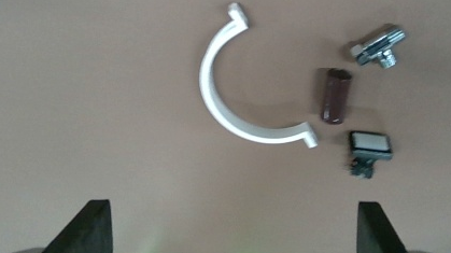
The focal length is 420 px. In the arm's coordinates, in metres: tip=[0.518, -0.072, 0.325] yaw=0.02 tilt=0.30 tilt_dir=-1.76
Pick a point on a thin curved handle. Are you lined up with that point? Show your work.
Thin curved handle: pixel (234, 124)
Where the gripper would land: (269, 12)
Error right in the image ~ -0.045 m
Error up in the image ~ -0.137 m
Image right, in the arm's axes = (cos(yaw), sin(yaw)) = (cos(0.02), sin(0.02)) = (1.000, 0.020)
Image up, in the arm's axes = (-sin(yaw), cos(yaw)) = (-0.020, 1.000)
Move = error right * image right + error up * image up = -0.045 * (1.000, 0.020) + (-0.137) * (-0.020, 1.000) = (-0.042, -0.138) m
Target = tip + move = (0.518, -0.072) + (-0.042, -0.138) = (0.476, -0.210) m
Distance to move = sqrt((-0.042)**2 + (-0.138)**2) = 0.144 m
Lined up (within 0.02 m)? 0.144 >= 0.02, so no
